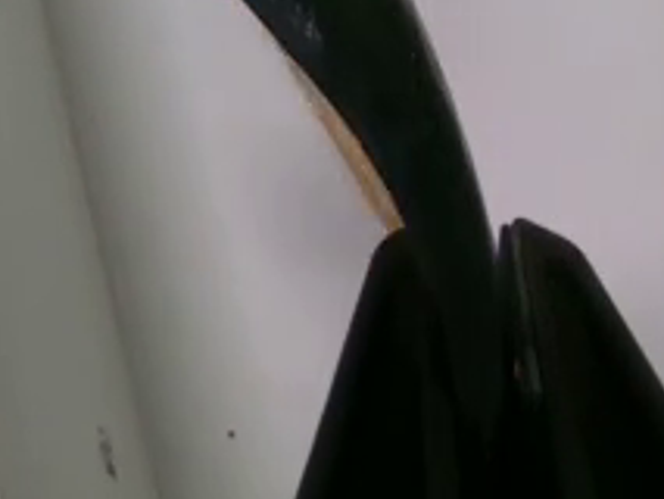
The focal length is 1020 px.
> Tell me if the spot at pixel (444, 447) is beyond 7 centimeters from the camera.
yes
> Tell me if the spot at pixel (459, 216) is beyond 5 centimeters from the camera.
yes
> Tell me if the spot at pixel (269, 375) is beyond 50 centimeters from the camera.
no
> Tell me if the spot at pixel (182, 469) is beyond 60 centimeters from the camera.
no
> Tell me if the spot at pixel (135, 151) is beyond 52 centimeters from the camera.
no
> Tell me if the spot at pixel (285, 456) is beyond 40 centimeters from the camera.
no
